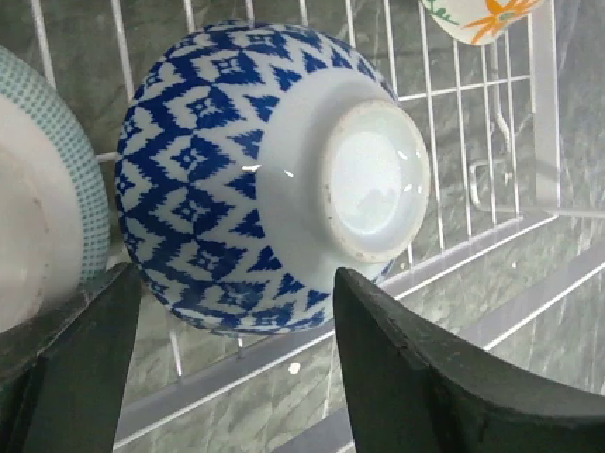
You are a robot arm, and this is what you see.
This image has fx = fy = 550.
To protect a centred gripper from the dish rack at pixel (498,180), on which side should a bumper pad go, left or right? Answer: Right
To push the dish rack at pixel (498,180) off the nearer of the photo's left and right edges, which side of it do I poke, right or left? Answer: Left
